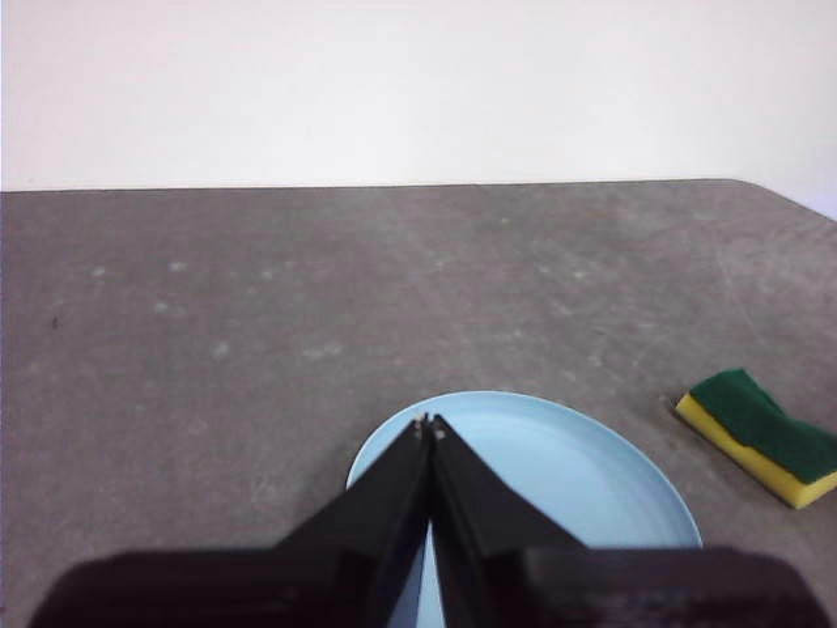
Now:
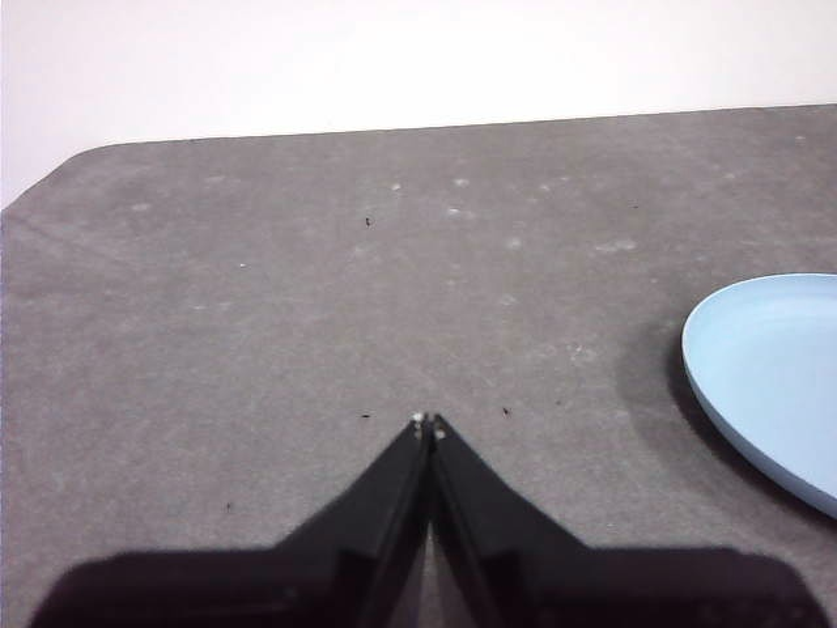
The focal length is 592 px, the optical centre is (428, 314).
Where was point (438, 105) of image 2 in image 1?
[164, 166]
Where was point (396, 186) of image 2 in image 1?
[100, 271]
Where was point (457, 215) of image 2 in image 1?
[164, 312]
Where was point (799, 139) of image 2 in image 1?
[503, 222]
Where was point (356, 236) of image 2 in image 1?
[36, 345]
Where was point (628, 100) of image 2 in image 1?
[363, 172]
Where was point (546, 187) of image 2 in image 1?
[268, 275]
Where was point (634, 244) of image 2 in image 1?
[341, 347]
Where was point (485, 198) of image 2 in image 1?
[201, 288]
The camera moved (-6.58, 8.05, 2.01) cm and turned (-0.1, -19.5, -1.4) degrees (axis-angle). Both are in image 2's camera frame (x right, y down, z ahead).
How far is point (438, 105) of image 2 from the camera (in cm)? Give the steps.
In image 1: (164, 166)
Lens distortion: small
Without the rotation = (164, 166) rotated by (0.1, 19.5, 1.4) degrees = (384, 174)
Parallax in y = 174 - 105 = 69 px
Pixels from centre = 174 - 314 = -140 px
Depth = (focal length · move down - pixels from centre · move ahead) / parallax = (592 · 8.05 - (-140) · 2.01) / 69 = (4765.6 - (-281.4)) / 69 = 5047 / 69 = 73.1 cm
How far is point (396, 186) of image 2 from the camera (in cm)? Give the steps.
In image 1: (100, 271)
Lens distortion: small
Without the rotation = (100, 271) rotated by (0.1, 19.5, 1.4) degrees = (330, 270)
Parallax in y = 270 - 186 = 84 px
Pixels from centre = 270 - 314 = -44 px
Depth = (focal length · move down - pixels from centre · move ahead) / parallax = (592 · 8.05 - (-44) · 2.01) / 84 = (4765.6 - (-88.44)) / 84 = 4854.04 / 84 = 57.8 cm
